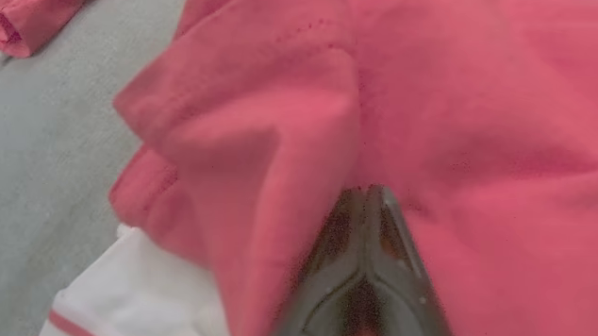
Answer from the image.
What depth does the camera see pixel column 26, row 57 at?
34 cm or so.

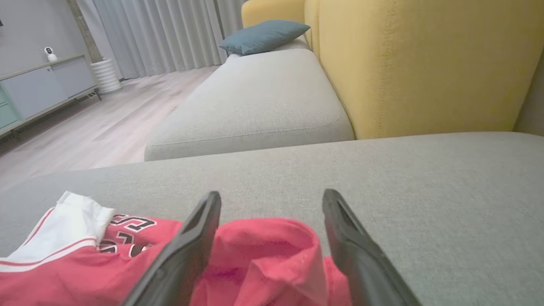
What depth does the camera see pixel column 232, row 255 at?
15 cm or so.

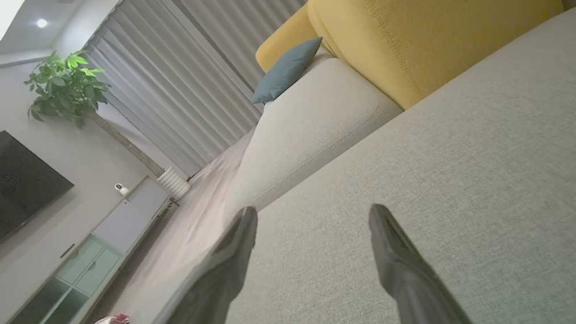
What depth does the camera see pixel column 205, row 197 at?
276 cm or so.

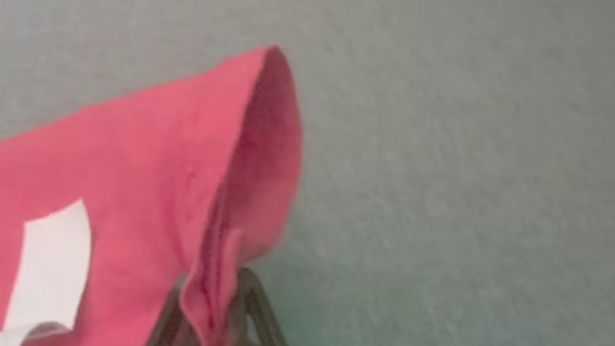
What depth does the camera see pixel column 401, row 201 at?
22 cm or so.

